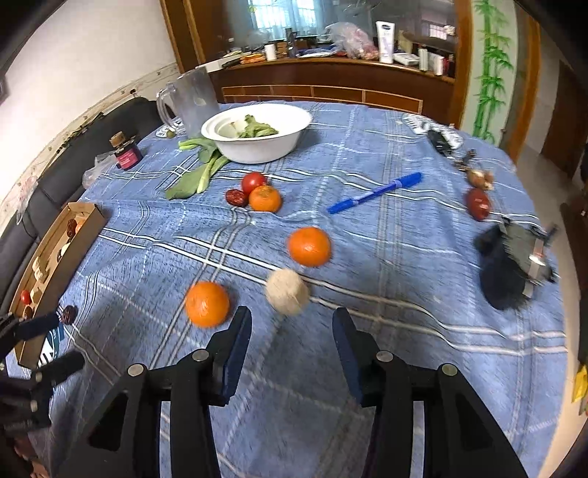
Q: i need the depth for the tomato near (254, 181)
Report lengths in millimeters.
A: 232 millimetres
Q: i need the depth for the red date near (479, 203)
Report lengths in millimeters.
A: 180 millimetres
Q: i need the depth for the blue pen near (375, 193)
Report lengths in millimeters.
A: 223 millimetres
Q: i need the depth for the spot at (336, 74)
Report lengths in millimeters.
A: 588 millimetres
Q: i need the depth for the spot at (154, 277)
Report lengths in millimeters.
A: 198 millimetres
